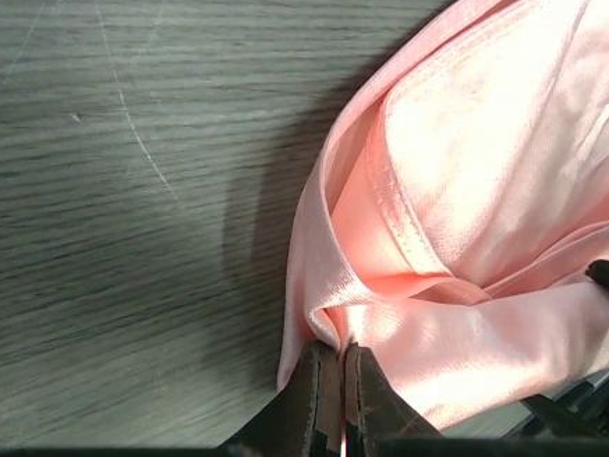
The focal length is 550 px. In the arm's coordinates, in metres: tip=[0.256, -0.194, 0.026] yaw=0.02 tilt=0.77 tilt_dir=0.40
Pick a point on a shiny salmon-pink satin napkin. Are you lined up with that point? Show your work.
Shiny salmon-pink satin napkin: pixel (510, 151)
Spot straight below the gripper: (303, 325)
Gap right in the picture ≈ 0.094 m
Gap up in the picture ≈ 0.029 m
Picture right, in the arm's axes = (cos(yaw), sin(yaw)) = (cos(0.02), sin(0.02)) = (1.000, 0.020)
Picture up, in the arm's axes = (-sin(yaw), cos(yaw)) = (-0.020, 1.000)
Move = gap right · picture right + gap up · picture up = 0.094 · (1.000, 0.020) + 0.029 · (-0.020, 1.000) = (0.093, 0.031) m
Target = tip + move = (0.256, -0.194) + (0.093, 0.031) = (0.349, -0.163) m
Length of the move = √(0.093² + 0.031²) = 0.098 m
Lined up (within 0.02 m)? 0.098 ≥ 0.02, so no
